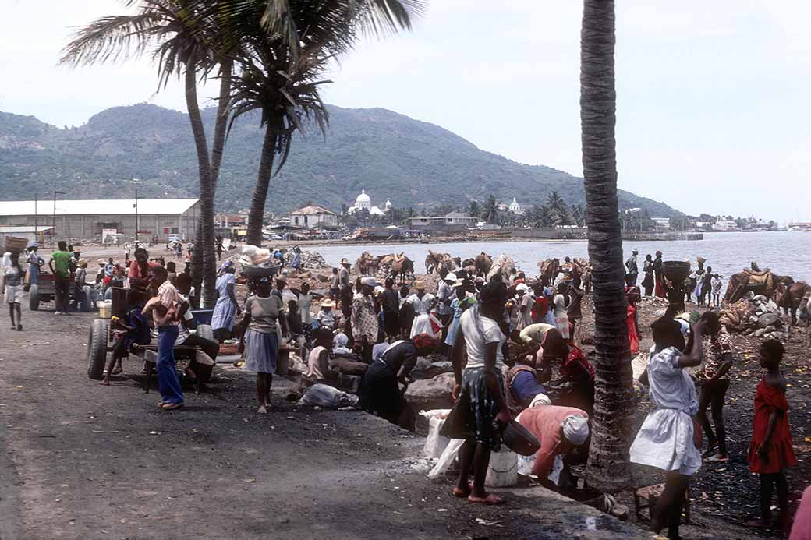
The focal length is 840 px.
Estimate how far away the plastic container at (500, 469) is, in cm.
640.2
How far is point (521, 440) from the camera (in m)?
5.94
